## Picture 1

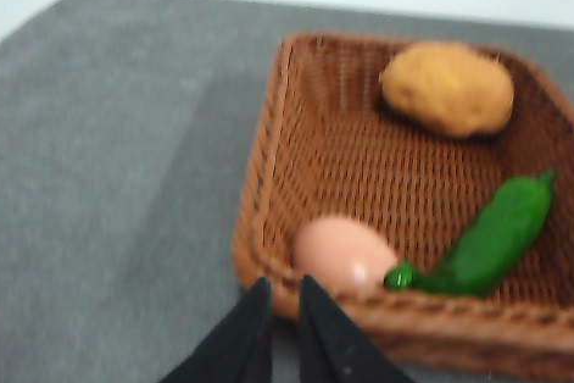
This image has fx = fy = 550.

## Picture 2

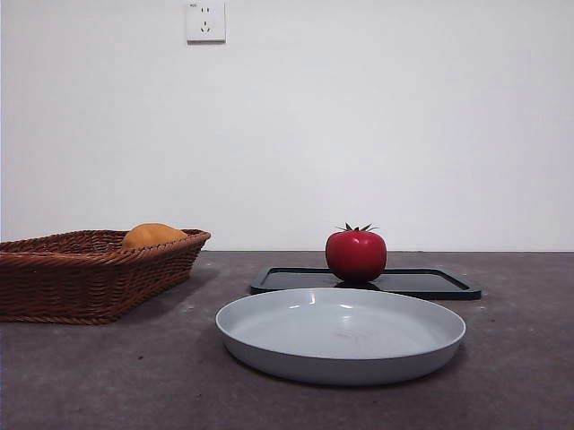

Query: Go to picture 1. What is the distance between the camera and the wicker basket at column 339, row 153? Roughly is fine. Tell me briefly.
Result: Depth: 389mm.
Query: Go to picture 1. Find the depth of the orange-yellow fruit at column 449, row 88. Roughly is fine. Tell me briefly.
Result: About 377mm.
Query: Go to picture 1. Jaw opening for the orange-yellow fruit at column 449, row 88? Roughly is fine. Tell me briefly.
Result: Around 92mm across.
